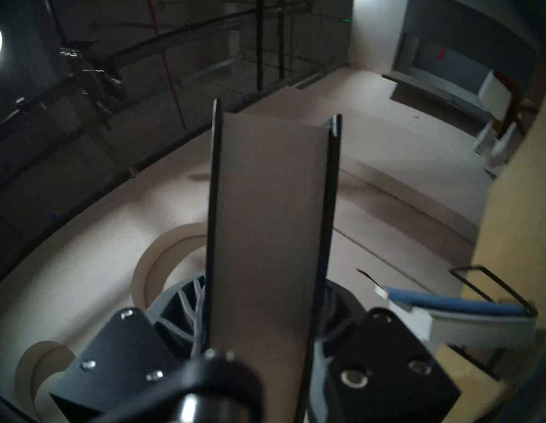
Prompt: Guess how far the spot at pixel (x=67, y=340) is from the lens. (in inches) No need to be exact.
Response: roughly 43 in

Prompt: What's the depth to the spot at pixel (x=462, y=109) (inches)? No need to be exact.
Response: roughly 105 in

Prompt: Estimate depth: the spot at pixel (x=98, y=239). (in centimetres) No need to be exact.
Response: roughly 156 cm

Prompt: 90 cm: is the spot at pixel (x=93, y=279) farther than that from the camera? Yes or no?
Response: yes

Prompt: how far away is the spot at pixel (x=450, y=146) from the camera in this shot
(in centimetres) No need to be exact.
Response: roughly 251 cm

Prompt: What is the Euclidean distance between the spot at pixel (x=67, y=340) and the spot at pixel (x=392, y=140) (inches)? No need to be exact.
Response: roughly 125 in

